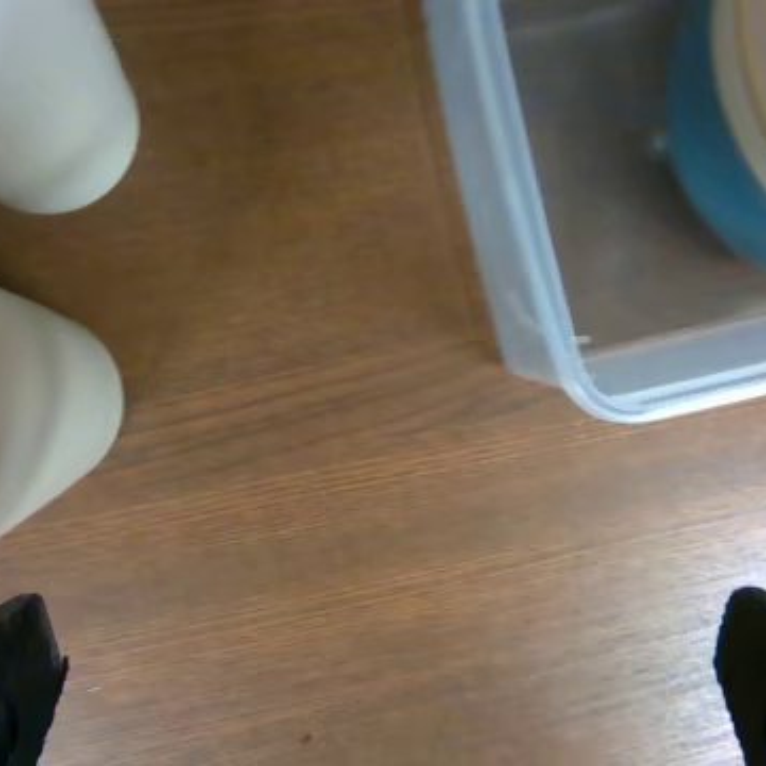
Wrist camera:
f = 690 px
Question: Turned upside down by a half turn, would the image show the blue bowl at pixel column 760, row 232 in its left half?
Answer: yes

Question: Nudging the blue bowl at pixel column 760, row 232 so it sits nearer the image's vertical centre line means moving it which way, right or left?
Answer: left

